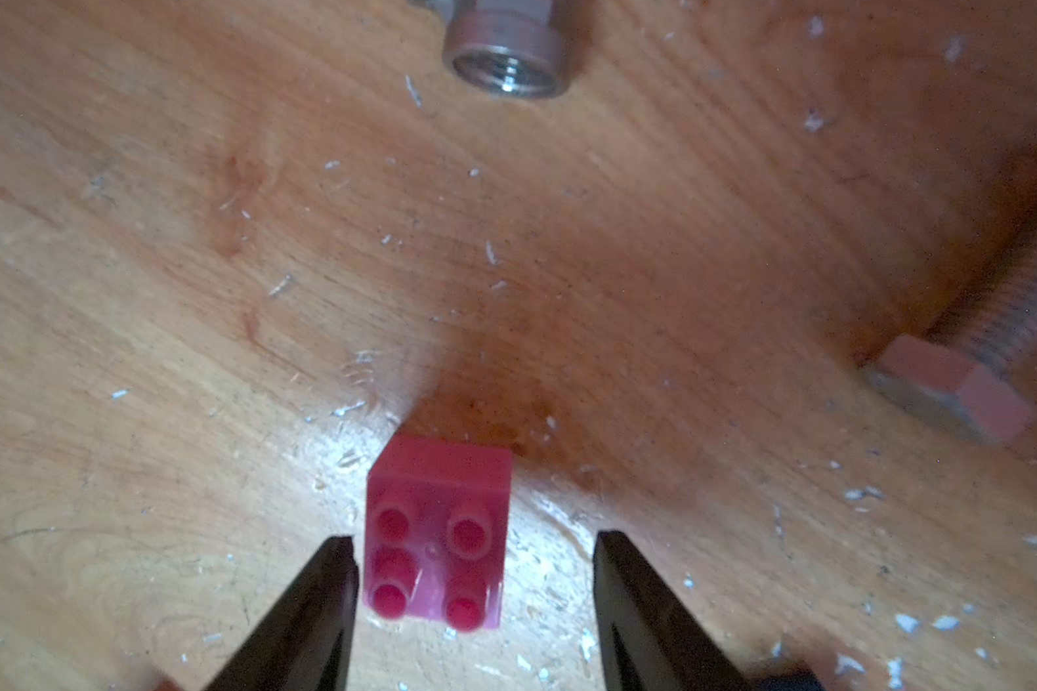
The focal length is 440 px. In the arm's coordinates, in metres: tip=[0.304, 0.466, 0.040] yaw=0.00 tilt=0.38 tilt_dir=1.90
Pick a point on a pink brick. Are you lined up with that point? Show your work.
Pink brick: at (438, 535)
Spot straight below the gripper: (477, 559)
Gap right in the image ≈ -0.008 m
Gap up in the image ≈ 0.006 m
Image right, in the arm's axes = (cos(yaw), sin(yaw)) = (cos(0.00), sin(0.00)) = (1.000, 0.000)
Image up, in the arm's axes = (-sin(yaw), cos(yaw)) = (0.000, 1.000)
Move = gap right · image right + gap up · image up = -0.008 · (1.000, 0.000) + 0.006 · (0.000, 1.000) = (-0.008, 0.006) m
Target = tip + move = (0.304, 0.466) + (-0.008, 0.006) = (0.296, 0.472) m
Distance to move = √((-0.008)² + 0.006²) = 0.010 m
Lined up (within 0.02 m)? 0.010 < 0.02, so yes
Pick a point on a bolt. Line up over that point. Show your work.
Bolt: at (948, 394)
Spot straight below the gripper: (477, 559)
Gap right in the image ≈ 0.088 m
Gap up in the image ≈ 0.037 m
Image right, in the arm's axes = (cos(yaw), sin(yaw)) = (cos(0.00), sin(0.00)) = (1.000, 0.000)
Image up, in the arm's axes = (-sin(yaw), cos(yaw)) = (0.000, 1.000)
Move = gap right · image right + gap up · image up = 0.088 · (1.000, 0.000) + 0.037 · (0.000, 1.000) = (0.088, 0.037) m
Target = tip + move = (0.304, 0.466) + (0.088, 0.037) = (0.392, 0.503) m
Distance to move = √(0.088² + 0.037²) = 0.095 m
Lined up before the move (within 0.02 m)? 0.095 ≥ 0.02, so no
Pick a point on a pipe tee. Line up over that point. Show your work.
Pipe tee: at (506, 10)
Spot straight below the gripper: (477, 559)
Gap right in the image ≈ 0.005 m
Gap up in the image ≈ 0.102 m
Image right, in the arm's axes = (cos(yaw), sin(yaw)) = (cos(0.00), sin(0.00)) = (1.000, 0.000)
Image up, in the arm's axes = (-sin(yaw), cos(yaw)) = (0.000, 1.000)
Move = gap right · image right + gap up · image up = 0.005 · (1.000, 0.000) + 0.102 · (0.000, 1.000) = (0.005, 0.102) m
Target = tip + move = (0.304, 0.466) + (0.005, 0.102) = (0.309, 0.568) m
Distance to move = √(0.005² + 0.102²) = 0.102 m
Lined up before the move (within 0.02 m)? 0.102 ≥ 0.02, so no
